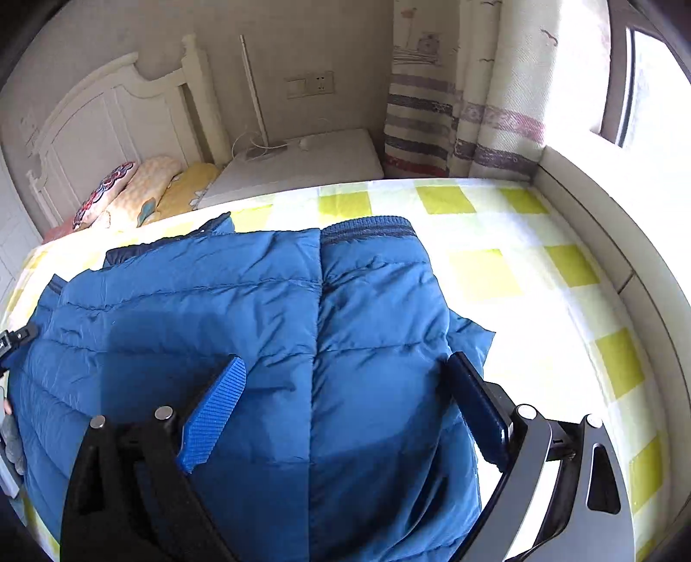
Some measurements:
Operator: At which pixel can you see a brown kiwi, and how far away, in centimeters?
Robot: can't see any brown kiwi
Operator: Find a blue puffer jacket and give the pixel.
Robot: <268, 311>
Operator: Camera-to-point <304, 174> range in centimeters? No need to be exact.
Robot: 65
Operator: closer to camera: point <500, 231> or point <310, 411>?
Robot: point <310, 411>
